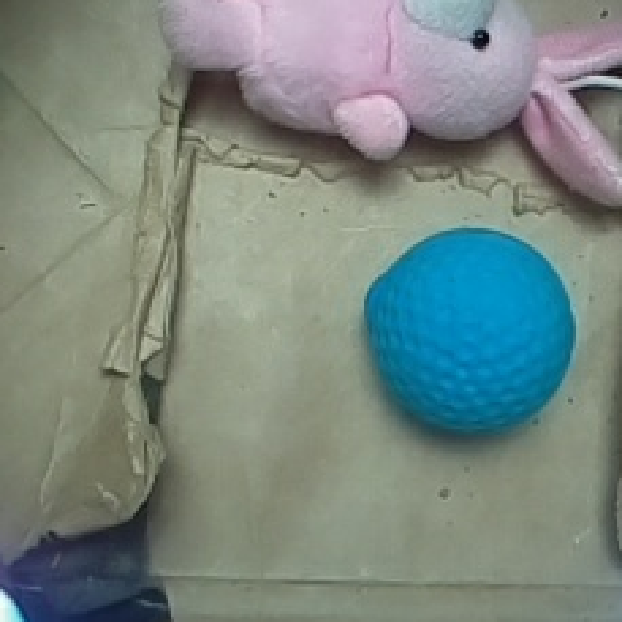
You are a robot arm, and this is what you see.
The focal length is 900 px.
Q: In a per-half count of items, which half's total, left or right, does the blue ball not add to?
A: Left
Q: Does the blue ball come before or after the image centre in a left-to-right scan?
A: After
